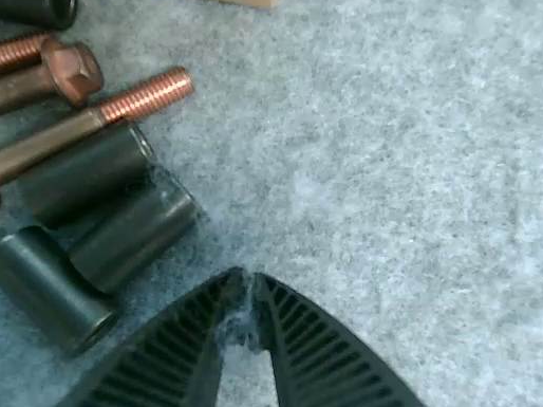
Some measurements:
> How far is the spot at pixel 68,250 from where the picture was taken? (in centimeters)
Approximately 12.6 cm
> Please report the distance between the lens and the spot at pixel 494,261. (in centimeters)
Approximately 14.0 cm
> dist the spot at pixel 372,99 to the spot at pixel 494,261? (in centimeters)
Approximately 6.0 cm
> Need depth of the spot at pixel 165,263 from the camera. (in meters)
Approximately 0.140 m
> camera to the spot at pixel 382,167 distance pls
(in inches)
Approximately 5.6 in
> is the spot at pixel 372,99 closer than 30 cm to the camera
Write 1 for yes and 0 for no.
1
